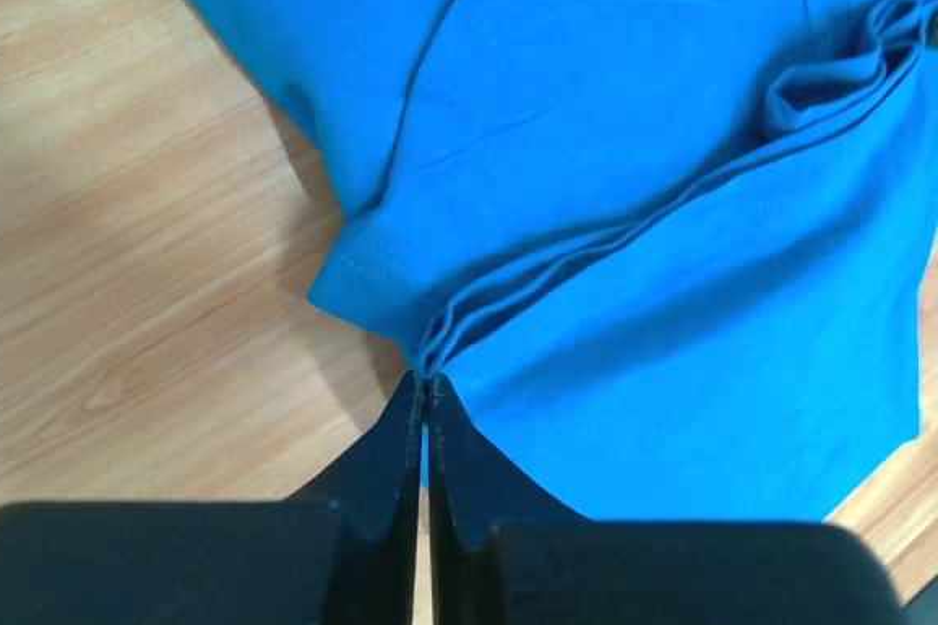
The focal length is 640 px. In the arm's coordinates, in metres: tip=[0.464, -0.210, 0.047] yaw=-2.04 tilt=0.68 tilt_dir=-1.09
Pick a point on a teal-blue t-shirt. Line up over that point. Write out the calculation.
Teal-blue t-shirt: at (661, 158)
Where the gripper would land: (375, 347)
Offset right in the picture ≈ 0.091 m
Offset up in the picture ≈ 0.049 m
Picture right, in the arm's axes = (cos(yaw), sin(yaw)) = (cos(-2.04), sin(-2.04)) = (-0.452, -0.892)
Picture up, in the arm's axes = (-sin(yaw), cos(yaw)) = (0.892, -0.452)
Move = offset right · picture right + offset up · picture up = 0.091 · (-0.452, -0.892) + 0.049 · (0.892, -0.452) = (0.003, -0.103) m
Target = tip + move = (0.464, -0.210) + (0.003, -0.103) = (0.467, -0.313) m
Length of the move = √(0.003² + (-0.103)²) = 0.103 m
Lined up already (within 0.02 m)? 0.103 ≥ 0.02, so no
